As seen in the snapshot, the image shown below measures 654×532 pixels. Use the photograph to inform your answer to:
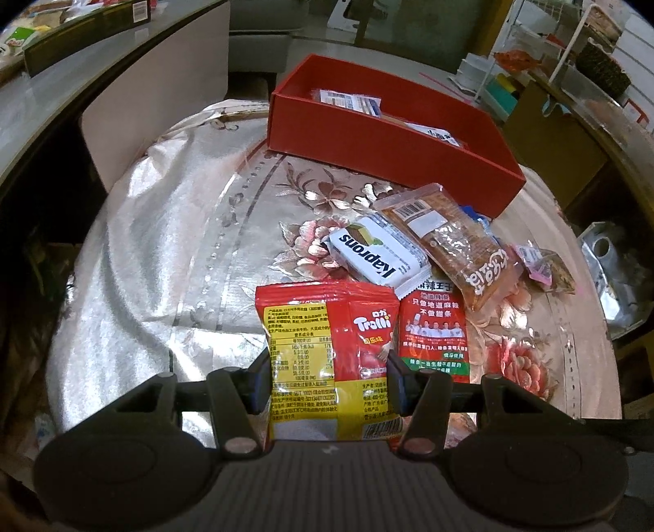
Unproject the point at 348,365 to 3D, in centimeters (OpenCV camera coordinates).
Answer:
(0.9, 3.6, 13.5)

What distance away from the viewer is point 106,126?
0.189 m

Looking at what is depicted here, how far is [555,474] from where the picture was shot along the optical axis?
4.0 cm

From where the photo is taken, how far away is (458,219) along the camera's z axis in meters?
0.257

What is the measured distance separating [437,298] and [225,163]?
233mm

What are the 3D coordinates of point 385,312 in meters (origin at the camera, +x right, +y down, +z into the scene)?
(0.028, 0.014, 0.152)

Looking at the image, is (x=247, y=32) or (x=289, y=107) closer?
(x=289, y=107)

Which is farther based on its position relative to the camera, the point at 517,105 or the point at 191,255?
the point at 517,105

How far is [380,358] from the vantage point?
13.8 centimetres

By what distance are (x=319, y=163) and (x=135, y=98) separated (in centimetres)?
21.5

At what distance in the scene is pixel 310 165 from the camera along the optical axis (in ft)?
0.992

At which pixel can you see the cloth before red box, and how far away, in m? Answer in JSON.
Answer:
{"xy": [393, 152], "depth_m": 0.286}

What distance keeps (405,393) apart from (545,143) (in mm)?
967

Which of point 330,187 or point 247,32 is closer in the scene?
point 330,187

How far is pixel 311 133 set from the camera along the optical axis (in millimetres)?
284

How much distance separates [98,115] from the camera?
171 millimetres

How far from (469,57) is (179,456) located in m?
2.020

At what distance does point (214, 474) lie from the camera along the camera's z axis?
0.049 metres
